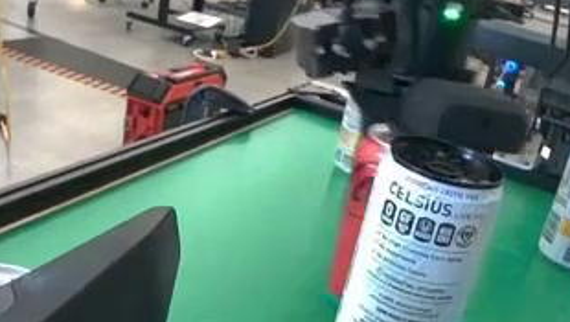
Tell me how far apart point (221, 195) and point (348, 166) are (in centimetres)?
15.7

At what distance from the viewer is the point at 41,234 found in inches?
16.88

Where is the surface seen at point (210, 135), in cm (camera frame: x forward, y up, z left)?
(64.6, 2.8, 7.8)

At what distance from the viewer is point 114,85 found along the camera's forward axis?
2.861m

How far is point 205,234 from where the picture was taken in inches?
18.23

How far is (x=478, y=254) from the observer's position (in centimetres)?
25.6

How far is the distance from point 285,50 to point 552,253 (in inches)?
127.17

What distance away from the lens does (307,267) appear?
44.6 cm

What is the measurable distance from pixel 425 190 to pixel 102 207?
0.309 m

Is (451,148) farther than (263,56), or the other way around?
(263,56)

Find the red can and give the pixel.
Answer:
[357,216]

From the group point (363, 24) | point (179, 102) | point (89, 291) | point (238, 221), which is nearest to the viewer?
point (89, 291)

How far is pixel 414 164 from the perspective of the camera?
246 millimetres

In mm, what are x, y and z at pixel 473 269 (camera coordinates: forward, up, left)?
(257, -47, -83)

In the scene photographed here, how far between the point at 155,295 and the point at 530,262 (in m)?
0.484

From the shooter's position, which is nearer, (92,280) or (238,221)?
(92,280)

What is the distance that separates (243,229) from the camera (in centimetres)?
48.2

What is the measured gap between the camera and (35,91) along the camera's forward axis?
2.634 metres

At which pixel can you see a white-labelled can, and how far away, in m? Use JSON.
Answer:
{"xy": [403, 291], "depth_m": 0.257}
